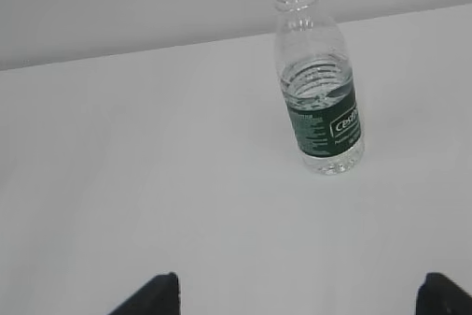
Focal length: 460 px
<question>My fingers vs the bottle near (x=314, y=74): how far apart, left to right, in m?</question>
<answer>Right by 0.020 metres.</answer>
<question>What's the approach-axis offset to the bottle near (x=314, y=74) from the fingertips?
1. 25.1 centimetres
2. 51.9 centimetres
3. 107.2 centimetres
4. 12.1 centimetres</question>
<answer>1</answer>
